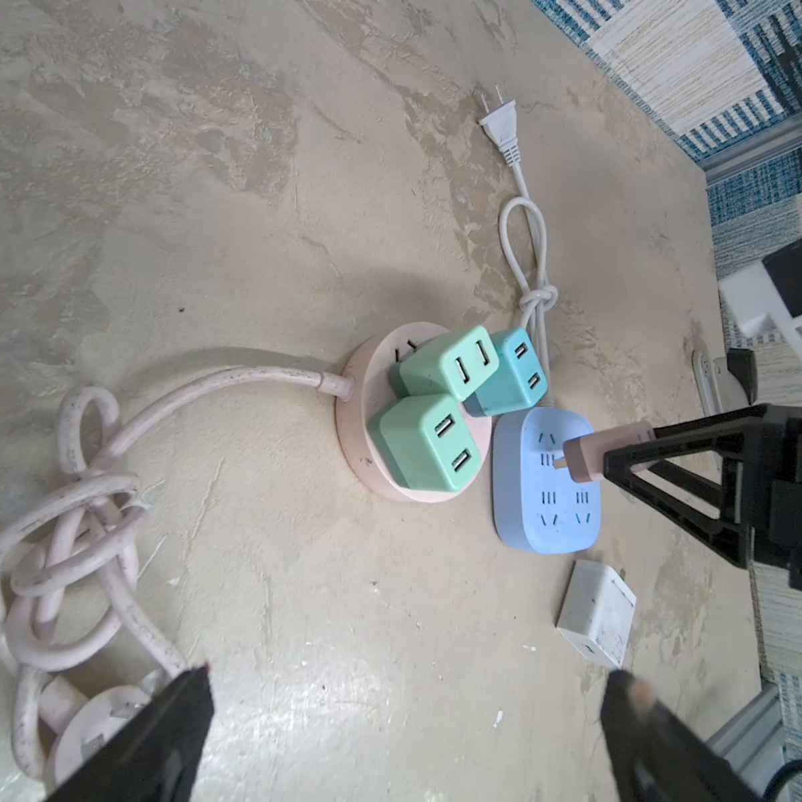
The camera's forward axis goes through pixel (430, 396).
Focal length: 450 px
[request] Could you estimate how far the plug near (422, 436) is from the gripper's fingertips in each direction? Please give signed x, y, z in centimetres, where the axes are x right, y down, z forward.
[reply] (0.7, -3.1, 10.8)
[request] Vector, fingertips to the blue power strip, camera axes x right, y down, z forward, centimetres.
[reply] (10.0, 2.9, 22.5)
